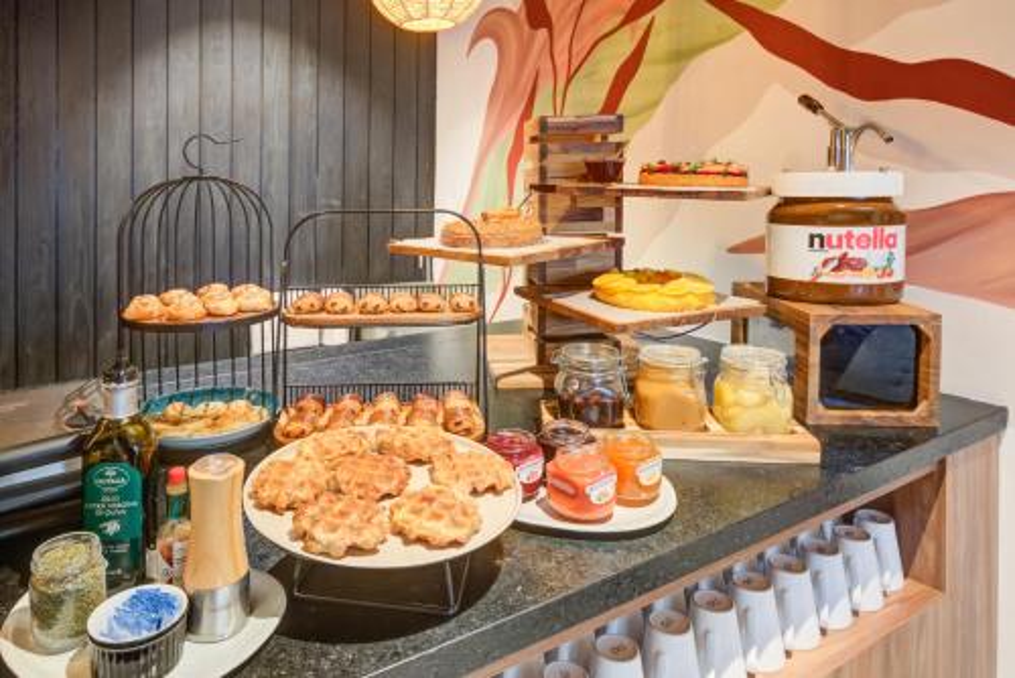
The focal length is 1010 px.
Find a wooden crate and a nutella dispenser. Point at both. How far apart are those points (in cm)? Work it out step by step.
Wooden crate: pixel (843, 317), depth ≈ 170.2 cm
Nutella dispenser: pixel (837, 228), depth ≈ 172.6 cm
Difference in the image plane ≈ 15.3 cm
Depth difference = 172.6 − 170.2 = 2.4 cm
Total distance = √(difference in the image plane² + depth difference²) = √(15.3² + 2.4²) = 15.5 cm
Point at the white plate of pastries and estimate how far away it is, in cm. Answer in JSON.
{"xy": [382, 496], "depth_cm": 124.8}
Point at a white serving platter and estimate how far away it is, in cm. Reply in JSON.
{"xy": [394, 545], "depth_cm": 114.2}
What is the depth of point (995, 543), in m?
1.845
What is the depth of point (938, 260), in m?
1.905
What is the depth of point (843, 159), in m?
1.828
